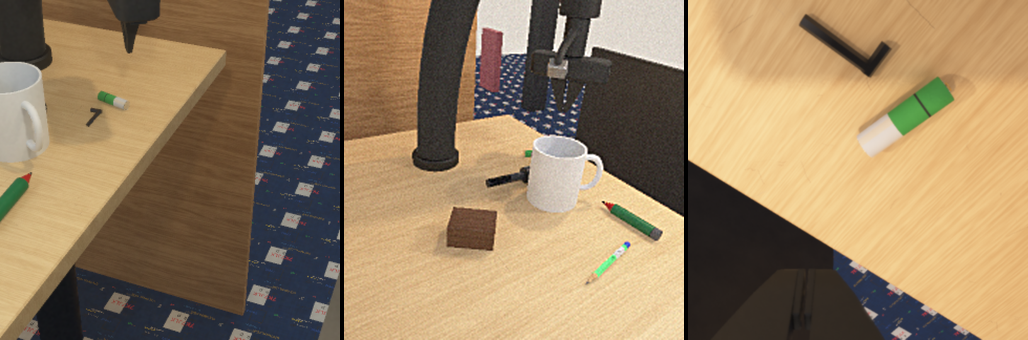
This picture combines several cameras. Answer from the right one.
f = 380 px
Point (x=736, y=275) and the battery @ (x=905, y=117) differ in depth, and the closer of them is the battery @ (x=905, y=117).
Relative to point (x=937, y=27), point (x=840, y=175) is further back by 1.3 in.
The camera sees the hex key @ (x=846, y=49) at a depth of 7.1 in.
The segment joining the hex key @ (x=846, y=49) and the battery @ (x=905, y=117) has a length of 1.7 in.
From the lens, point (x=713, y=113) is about 7.7 in away.
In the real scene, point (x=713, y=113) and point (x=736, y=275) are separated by 17.5 in, point to point.
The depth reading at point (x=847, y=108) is 7.8 in.
